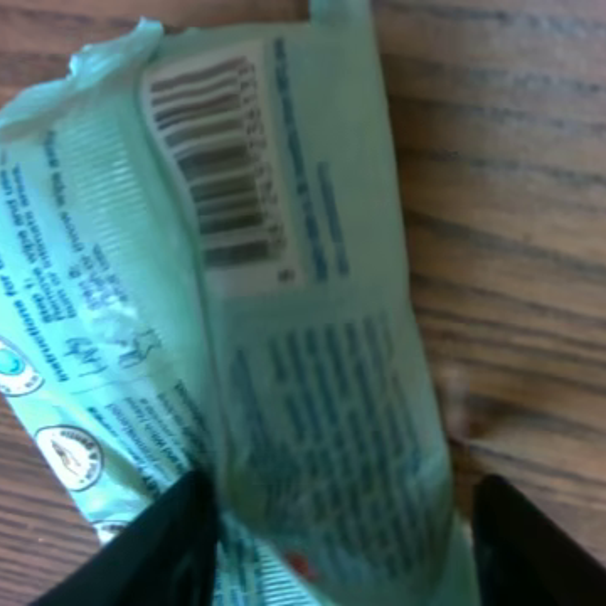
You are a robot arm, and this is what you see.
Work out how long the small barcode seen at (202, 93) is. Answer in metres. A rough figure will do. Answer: 0.03 m, roughly.
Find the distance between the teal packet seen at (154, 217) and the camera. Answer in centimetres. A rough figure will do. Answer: I'd say 8 cm.
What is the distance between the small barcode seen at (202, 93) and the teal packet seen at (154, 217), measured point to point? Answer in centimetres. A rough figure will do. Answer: I'd say 2 cm.
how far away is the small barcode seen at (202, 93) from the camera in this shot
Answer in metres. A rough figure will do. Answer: Maybe 0.07 m.
